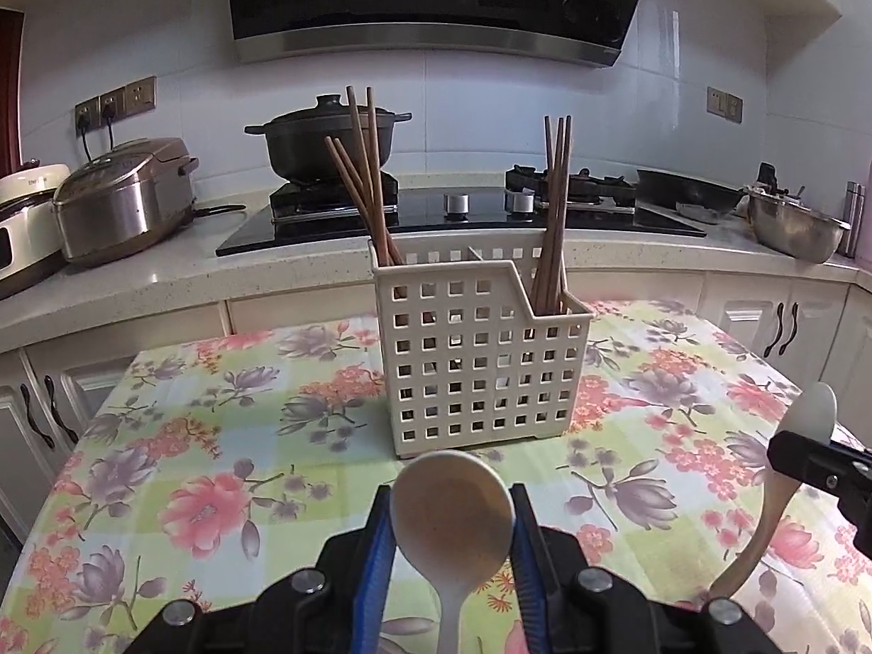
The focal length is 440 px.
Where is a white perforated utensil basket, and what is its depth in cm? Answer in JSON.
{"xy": [475, 368], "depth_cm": 29.5}
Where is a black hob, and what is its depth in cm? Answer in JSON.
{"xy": [483, 214], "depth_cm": 63.4}
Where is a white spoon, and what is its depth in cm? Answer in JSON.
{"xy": [452, 508], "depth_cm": 11.4}
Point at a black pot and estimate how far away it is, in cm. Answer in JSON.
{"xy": [294, 137], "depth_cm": 58.5}
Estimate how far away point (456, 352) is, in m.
0.284
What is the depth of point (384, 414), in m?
0.377
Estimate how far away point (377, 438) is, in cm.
34.9
